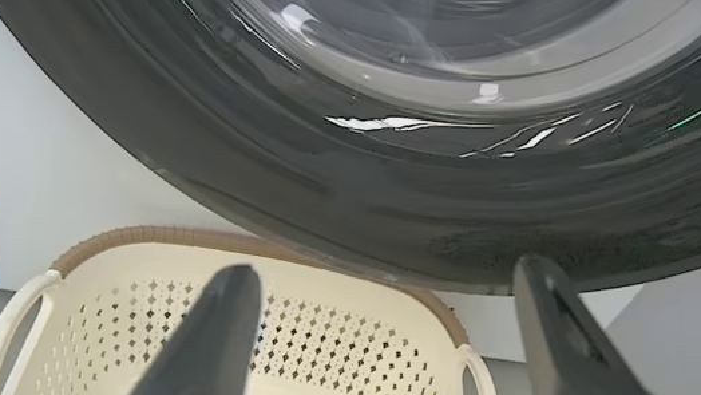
- camera depth of pixel (x=46, y=102): 391 mm
- depth reading for pixel (x=344, y=371): 541 mm
- depth to pixel (x=70, y=62): 333 mm
- camera range to pixel (x=282, y=382): 546 mm
- pixel (x=46, y=102) ↔ pixel (x=23, y=176) distance: 70 mm
- extra depth of pixel (x=289, y=343) over pixel (x=499, y=36): 163 mm
